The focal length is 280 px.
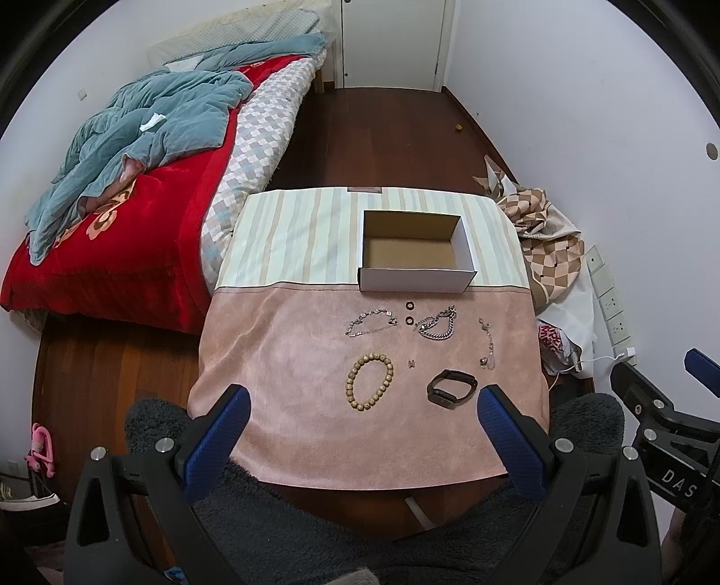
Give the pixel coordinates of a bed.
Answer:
(113,189)

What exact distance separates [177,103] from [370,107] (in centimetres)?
140.7

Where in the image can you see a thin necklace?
(488, 348)

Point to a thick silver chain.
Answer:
[437, 327]

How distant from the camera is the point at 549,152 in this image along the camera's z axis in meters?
0.839

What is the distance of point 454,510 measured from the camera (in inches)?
24.78

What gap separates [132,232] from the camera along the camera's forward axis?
448 millimetres

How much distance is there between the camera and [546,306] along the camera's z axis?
0.771 metres

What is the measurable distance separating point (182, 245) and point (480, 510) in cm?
67.3

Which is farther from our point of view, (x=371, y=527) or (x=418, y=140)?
(x=418, y=140)

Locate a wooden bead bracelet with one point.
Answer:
[369, 381]

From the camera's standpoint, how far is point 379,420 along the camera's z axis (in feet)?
1.181

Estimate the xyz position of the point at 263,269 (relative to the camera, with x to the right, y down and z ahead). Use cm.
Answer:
(-17.6, -6.5, 46.5)

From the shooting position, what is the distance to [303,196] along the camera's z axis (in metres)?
0.548

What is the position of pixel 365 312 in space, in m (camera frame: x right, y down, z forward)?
(0.004, 0.011, 0.434)

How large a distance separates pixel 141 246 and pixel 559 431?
2.852 feet

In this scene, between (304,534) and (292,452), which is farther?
(292,452)

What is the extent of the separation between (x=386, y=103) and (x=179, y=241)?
6.264 ft

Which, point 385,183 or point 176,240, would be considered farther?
point 385,183

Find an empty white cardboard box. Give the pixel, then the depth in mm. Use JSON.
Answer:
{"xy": [416, 249], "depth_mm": 486}

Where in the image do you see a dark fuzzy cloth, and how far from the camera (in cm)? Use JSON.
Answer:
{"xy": [315, 532], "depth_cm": 27.0}

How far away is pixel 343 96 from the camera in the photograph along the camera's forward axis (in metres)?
1.712

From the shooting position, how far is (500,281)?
0.463 metres
